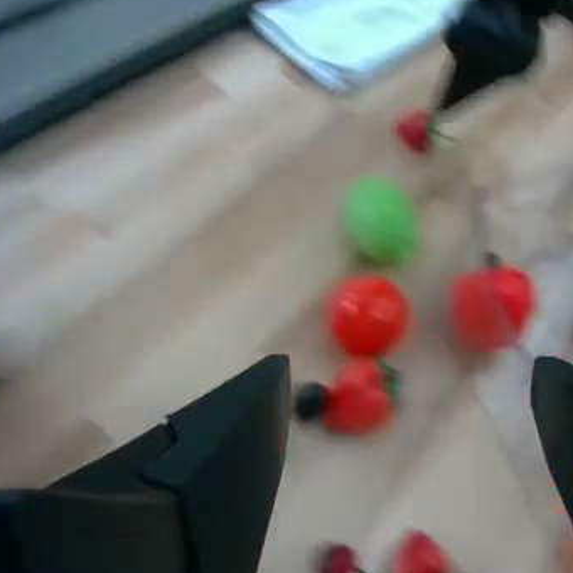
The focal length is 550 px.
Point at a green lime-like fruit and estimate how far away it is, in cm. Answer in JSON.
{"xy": [380, 209], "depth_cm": 37.9}
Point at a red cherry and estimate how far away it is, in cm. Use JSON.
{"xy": [413, 123], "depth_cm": 45.8}
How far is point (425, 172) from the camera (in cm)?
46.7
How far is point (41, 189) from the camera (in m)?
0.377
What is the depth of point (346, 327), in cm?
34.4
